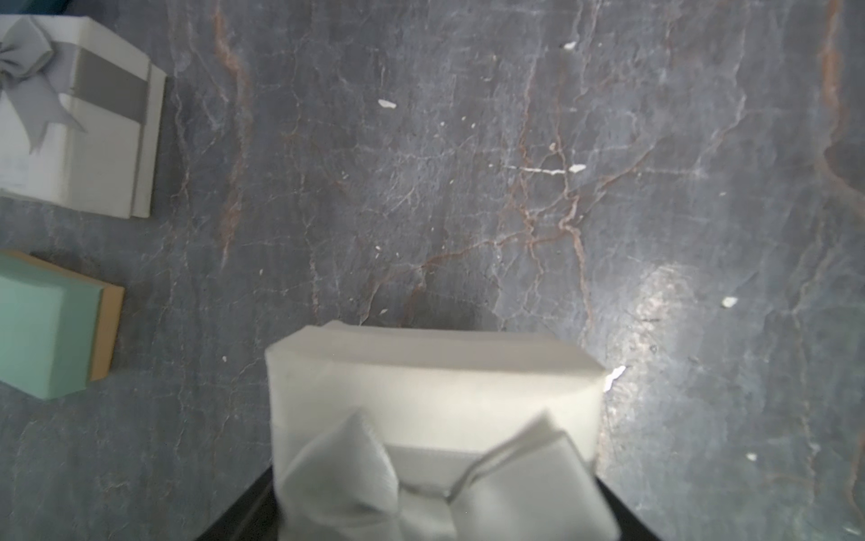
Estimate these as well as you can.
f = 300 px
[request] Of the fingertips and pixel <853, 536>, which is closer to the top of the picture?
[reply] the fingertips
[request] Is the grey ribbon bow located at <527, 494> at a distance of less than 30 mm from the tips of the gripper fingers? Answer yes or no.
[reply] no
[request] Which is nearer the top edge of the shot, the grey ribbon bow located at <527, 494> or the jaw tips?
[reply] the jaw tips
